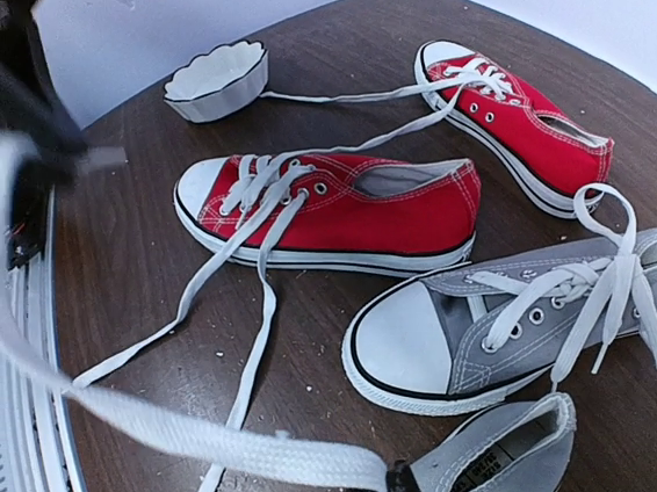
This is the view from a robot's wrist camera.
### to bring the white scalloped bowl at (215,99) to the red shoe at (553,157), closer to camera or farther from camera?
Closer.

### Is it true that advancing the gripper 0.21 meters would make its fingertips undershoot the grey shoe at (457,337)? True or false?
False.

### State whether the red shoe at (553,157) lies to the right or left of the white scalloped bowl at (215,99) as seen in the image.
Right.

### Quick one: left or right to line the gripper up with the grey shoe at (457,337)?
Right.

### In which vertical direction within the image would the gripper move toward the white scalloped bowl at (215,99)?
Up.

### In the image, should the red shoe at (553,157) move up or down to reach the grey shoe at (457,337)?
Down.

